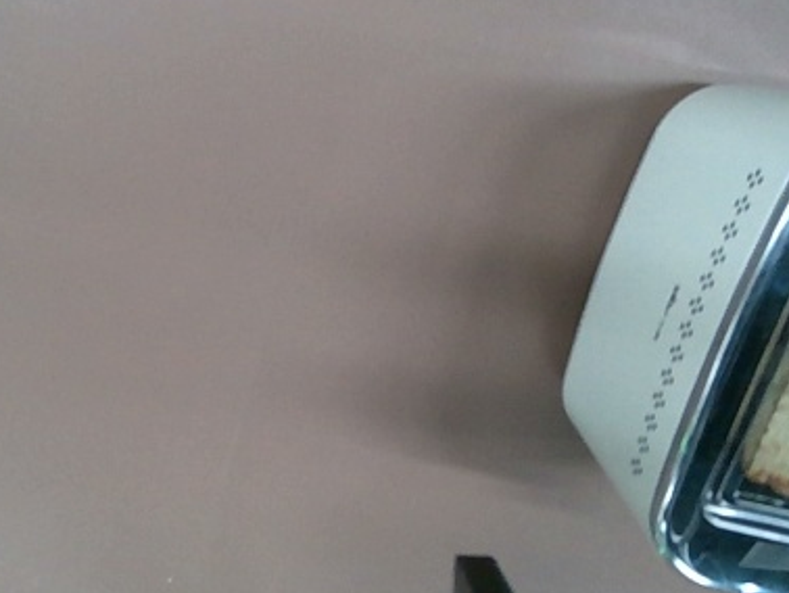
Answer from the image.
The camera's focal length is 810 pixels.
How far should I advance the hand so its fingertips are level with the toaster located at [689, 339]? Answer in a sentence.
Depth-wise, along the approach, the toaster located at [689, 339] lies in front of the fingers by 9.2 in.
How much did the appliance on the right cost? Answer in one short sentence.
I can't tell its price from the photo.
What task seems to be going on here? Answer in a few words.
Toasting bread
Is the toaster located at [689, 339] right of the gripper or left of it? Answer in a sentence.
Relative to the end effector, the toaster located at [689, 339] falls on the right.
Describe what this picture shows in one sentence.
A whitish toaster with a row of small dark patterns on its side and bread in its slot sits at the right on a plain brownish-grey surface, with a small dark object at the bottom edge.
